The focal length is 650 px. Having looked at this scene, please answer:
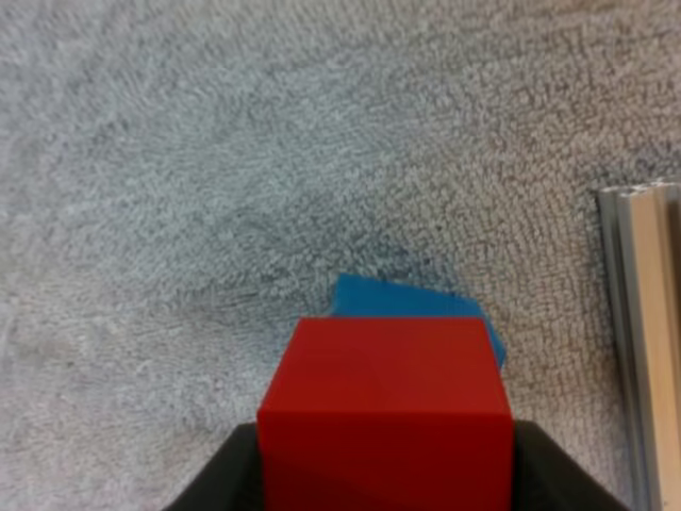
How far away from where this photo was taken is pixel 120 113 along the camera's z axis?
0.162 m

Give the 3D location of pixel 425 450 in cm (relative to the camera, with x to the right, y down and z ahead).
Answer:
(1.1, 2.6, 9.1)

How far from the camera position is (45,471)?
0.184 meters

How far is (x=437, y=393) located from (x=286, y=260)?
0.080 m

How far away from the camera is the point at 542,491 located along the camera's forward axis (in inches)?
3.23

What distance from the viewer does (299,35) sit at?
15.6 centimetres

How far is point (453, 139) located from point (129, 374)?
106mm

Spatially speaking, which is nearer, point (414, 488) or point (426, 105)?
point (414, 488)

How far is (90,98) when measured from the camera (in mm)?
161

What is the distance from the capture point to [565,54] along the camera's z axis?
6.11 inches

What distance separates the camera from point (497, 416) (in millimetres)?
90

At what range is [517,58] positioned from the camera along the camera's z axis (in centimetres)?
15.6

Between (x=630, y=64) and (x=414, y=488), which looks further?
(x=630, y=64)

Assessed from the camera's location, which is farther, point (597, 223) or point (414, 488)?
point (597, 223)

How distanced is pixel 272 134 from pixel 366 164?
24mm

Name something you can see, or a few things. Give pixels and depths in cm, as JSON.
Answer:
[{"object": "red cube", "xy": [387, 410], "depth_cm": 9.1}, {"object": "aluminium rail", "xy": [645, 341], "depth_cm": 15.4}, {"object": "blue cube", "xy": [410, 303], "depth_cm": 16.1}]

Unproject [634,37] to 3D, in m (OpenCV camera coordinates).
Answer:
(0.067, -0.054, 0.154)

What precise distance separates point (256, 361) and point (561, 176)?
9.2 cm
